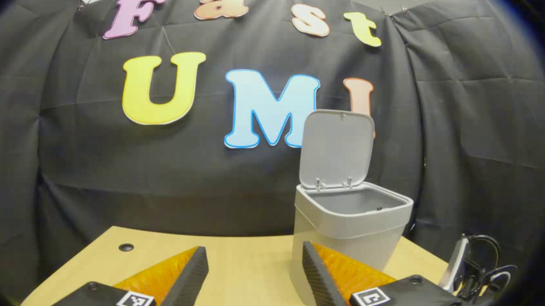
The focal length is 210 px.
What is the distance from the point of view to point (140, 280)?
7.6 centimetres

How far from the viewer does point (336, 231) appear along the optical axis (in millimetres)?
318

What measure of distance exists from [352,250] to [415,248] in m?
0.536

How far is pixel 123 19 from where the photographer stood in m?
0.615

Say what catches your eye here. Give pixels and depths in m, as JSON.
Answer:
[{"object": "garbage bin", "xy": [350, 229], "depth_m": 0.315}]

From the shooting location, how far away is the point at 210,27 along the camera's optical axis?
749 millimetres

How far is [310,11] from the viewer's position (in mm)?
877

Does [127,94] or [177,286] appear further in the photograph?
[127,94]

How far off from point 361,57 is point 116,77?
1222mm

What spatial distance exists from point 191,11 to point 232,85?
51.6 centimetres

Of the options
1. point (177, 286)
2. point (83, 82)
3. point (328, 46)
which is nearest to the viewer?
point (177, 286)

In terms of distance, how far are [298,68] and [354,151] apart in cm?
54.1

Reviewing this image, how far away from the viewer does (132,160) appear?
0.684 m

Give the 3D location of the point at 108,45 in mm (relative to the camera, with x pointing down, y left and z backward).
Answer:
(-590, 745, -613)

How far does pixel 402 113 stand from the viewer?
96.9 centimetres

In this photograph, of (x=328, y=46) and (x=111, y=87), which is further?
(x=328, y=46)

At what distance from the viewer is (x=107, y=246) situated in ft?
1.643

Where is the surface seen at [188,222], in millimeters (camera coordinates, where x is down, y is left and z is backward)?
(324, 334, -748)
